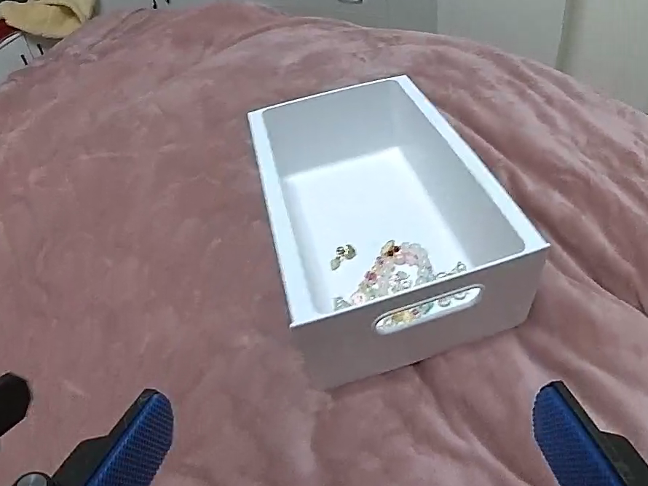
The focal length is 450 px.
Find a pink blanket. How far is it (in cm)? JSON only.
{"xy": [85, 234], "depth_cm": 49.1}
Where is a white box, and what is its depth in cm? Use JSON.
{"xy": [360, 165], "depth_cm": 53.4}
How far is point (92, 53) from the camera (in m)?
0.915
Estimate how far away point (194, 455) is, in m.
0.313
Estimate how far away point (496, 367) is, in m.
0.337
